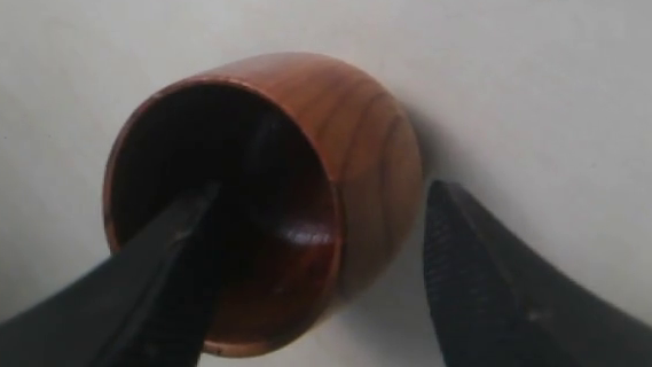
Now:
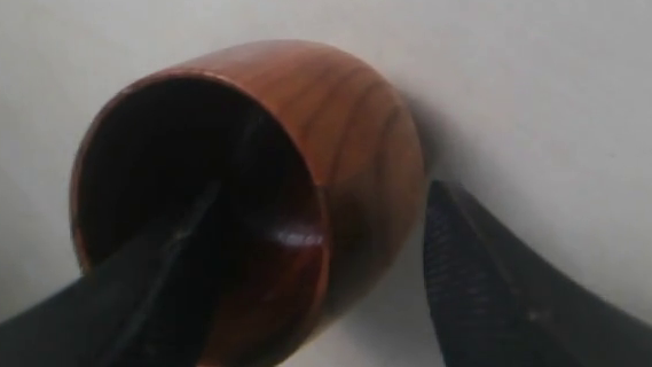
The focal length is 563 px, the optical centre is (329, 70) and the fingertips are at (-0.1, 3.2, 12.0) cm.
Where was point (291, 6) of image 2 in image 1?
[299, 22]
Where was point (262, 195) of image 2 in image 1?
[272, 197]
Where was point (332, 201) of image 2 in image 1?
[344, 195]
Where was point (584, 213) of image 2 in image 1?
[569, 218]
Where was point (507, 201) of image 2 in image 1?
[498, 206]
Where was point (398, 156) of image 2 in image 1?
[399, 162]
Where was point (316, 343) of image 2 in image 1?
[317, 335]
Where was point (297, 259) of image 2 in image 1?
[304, 256]
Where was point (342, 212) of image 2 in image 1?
[351, 208]
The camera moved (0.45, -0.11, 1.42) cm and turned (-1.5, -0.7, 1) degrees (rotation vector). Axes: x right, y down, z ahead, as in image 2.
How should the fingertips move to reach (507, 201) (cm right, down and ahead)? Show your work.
Same point in image 1: (498, 206)
Lens distortion: small
Corrected for the turn = (498, 206) rotated by (1.5, 0.7, -1) degrees = (507, 188)
Shift in y = 188 − 201 = -13 px
Pixels from centre = 188 − 70 = 118 px
Depth = (focal length × move down − pixels from centre × move ahead) ÷ shift = (563 × (-0.11) − 118 × 1.42) ÷ (-13) = (-61.93 − 167.56) ÷ (-13) = -229.49 ÷ (-13) = 17.7 cm
Right of the camera = (x − centre x) × depth ÷ focal length = (507 − 329) × 17.7 ÷ 563 = 5.6 cm
Down from the camera = (y − centre y) × depth ÷ focal length = (201 − 70) × 17.7 ÷ 563 = 4.1 cm
Offset = (right, down, depth) − fingertips = (5.6, 4.1, 17.7) − (-0.1, 3.2, 12.0) = (5.7, 0.9, 5.7) cm
Would the fingertips close on that exact spot? no
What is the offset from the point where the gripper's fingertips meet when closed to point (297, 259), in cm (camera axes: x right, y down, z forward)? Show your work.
Same point in image 1: (304, 256)
Lens distortion: small
Corrected for the turn = (304, 256) rotated by (1.5, 0.7, -1) degrees = (314, 240)
Shift in y = 240 − 259 = -19 px
Pixels from centre = 240 − 70 = 170 px
Depth = (focal length × move down − pixels from centre × move ahead) ÷ shift = (563 × (-0.11) − 170 × 1.42) ÷ (-19) = (-61.93 − 241.4) ÷ (-19) = -303.33 ÷ (-19) = 16.0 cm
Right of the camera = (x − centre x) × depth ÷ focal length = (297 − 329) × 16.0 ÷ 563 = -0.9 cm
Down from the camera = (y − centre y) × depth ÷ focal length = (259 − 70) × 16.0 ÷ 563 = 5.4 cm
Offset = (right, down, depth) − fingertips = (-0.9, 5.4, 16.0) − (-0.1, 3.2, 12.0) = (-0.8, 2.2, 4.0) cm
Would the fingertips close on that exact spot? no
